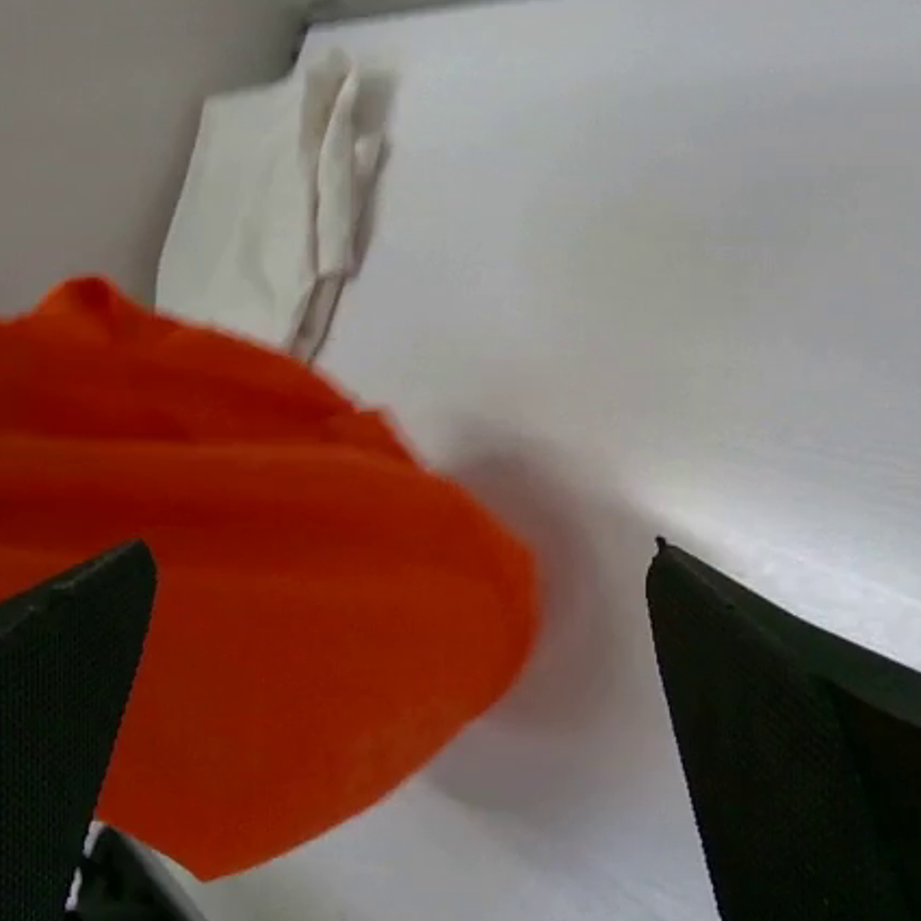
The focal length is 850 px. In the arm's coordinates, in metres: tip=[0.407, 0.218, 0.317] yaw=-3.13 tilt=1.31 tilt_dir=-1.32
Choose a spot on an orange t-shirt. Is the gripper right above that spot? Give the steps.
Orange t-shirt: pixel (107, 525)
Where the gripper would land: (880, 679)
Error right in the picture: about -0.172 m
Error up in the picture: about 0.043 m
Picture right, in the arm's axes = (cos(yaw), sin(yaw)) = (cos(-3.13), sin(-3.13)) = (-1.000, -0.012)
Picture up, in the arm's axes = (-sin(yaw), cos(yaw)) = (0.012, -1.000)
Move = error right * picture right + error up * picture up = -0.172 * (-1.000, -0.012) + 0.043 * (0.012, -1.000) = (0.173, -0.041) m
New position = tip + move = (0.407, 0.218) + (0.173, -0.041) = (0.580, 0.177) m
Length of the move = sqrt(0.173^2 + (-0.041)^2) = 0.178 m
Lined up (within 0.02 m)? 0.178 >= 0.02, so no
